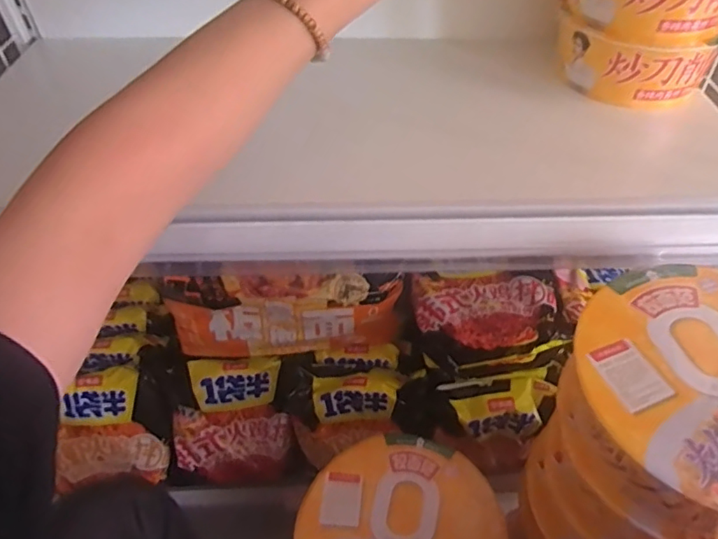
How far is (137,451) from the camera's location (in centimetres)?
62.2

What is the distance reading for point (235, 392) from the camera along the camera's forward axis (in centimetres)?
61.2

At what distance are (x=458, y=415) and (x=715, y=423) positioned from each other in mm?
301

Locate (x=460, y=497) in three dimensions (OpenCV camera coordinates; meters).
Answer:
(0.084, 0.188, 0.444)

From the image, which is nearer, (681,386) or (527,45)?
(681,386)

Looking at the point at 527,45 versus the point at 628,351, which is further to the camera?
the point at 527,45

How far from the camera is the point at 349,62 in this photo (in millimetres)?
607

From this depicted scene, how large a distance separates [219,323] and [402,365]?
205 millimetres

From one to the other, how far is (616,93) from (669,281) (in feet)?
0.795

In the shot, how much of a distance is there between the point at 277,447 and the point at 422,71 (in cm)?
46.2

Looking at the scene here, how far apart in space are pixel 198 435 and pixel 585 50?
1.843 feet

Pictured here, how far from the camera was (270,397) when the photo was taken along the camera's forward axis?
0.621 metres

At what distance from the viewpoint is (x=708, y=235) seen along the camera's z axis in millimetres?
407

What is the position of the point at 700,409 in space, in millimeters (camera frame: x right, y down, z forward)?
(185, 76, 284)

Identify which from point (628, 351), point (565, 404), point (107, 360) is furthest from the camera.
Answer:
point (107, 360)

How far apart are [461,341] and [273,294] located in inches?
7.42

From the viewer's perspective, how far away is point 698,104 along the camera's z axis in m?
0.513

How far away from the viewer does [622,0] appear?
17.66 inches

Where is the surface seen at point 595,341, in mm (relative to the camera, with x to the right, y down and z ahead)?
(142, 44, 318)

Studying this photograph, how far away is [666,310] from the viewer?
0.331 metres

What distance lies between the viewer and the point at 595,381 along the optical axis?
30.2 cm

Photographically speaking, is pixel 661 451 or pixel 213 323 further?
pixel 213 323

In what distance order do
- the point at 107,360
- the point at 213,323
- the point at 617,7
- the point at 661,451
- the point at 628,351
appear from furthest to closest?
the point at 107,360
the point at 213,323
the point at 617,7
the point at 628,351
the point at 661,451
